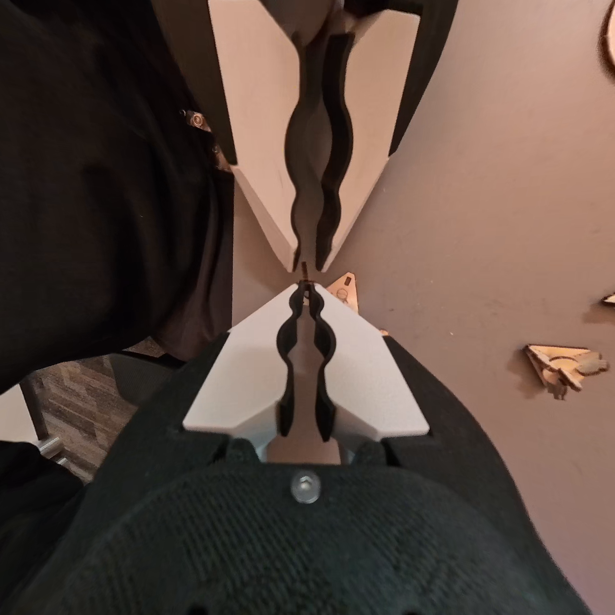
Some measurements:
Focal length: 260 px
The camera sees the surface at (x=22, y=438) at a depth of 2.001 m.
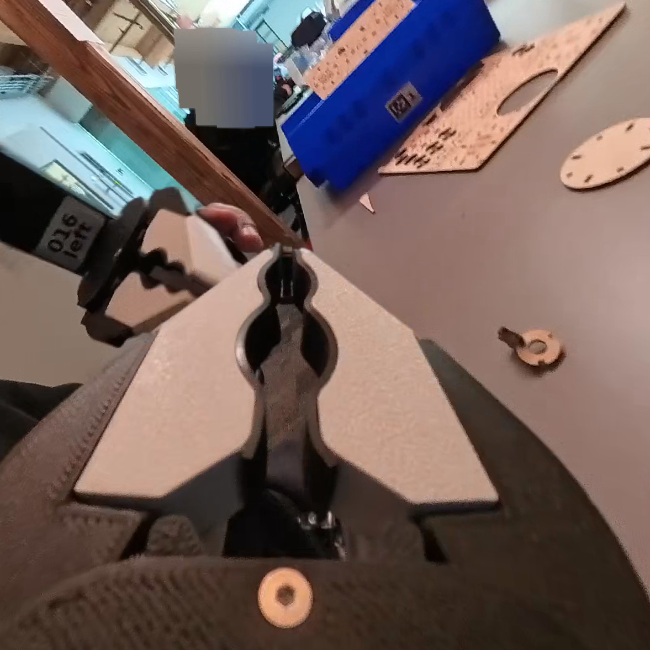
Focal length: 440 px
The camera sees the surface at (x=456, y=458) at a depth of 0.074 m.
